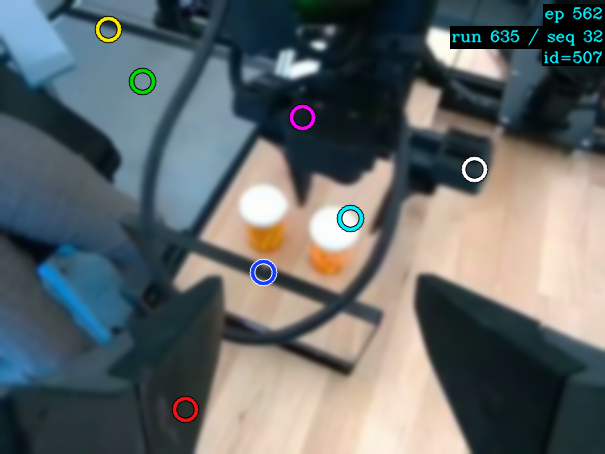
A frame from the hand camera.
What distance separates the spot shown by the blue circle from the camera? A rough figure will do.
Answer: 28 centimetres.
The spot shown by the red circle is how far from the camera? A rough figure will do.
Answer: 8 centimetres.
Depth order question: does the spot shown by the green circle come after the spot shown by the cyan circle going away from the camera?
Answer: Yes.
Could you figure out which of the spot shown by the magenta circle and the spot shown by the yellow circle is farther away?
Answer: The spot shown by the yellow circle.
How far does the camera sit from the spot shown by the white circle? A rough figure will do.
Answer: 25 centimetres.
